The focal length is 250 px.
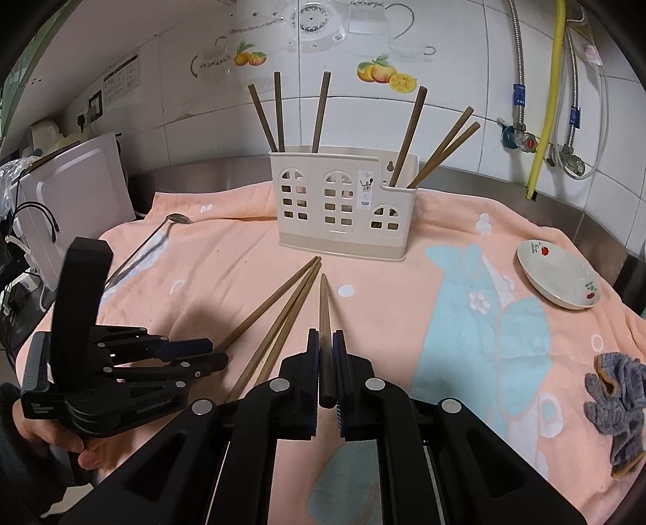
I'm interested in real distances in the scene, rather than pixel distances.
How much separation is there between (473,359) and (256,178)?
0.45m

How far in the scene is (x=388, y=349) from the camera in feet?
0.74

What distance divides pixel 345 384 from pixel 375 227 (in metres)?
0.27

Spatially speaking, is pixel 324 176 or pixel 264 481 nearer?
pixel 264 481

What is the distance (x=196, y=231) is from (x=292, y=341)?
30.4cm

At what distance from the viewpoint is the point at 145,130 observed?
41.4 centimetres

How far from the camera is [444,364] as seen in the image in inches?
8.10

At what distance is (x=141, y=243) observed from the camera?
36.8cm

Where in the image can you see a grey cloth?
(617,399)

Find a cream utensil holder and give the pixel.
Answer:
(342, 205)

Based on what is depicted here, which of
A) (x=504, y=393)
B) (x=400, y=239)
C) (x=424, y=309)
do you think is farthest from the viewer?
(x=400, y=239)

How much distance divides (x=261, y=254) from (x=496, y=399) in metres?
0.34

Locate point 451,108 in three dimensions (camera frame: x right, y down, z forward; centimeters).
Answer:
(22.0, -28.2, 30.8)

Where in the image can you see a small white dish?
(558, 279)

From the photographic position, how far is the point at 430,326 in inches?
9.69

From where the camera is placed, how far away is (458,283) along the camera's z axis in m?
0.30

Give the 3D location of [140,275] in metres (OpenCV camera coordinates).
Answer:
(-0.286, 0.000, 0.316)

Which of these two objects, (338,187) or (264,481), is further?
(338,187)

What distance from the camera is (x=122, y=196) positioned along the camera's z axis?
1.393 ft

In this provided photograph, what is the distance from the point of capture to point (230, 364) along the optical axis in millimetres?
210

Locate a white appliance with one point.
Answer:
[76,194]
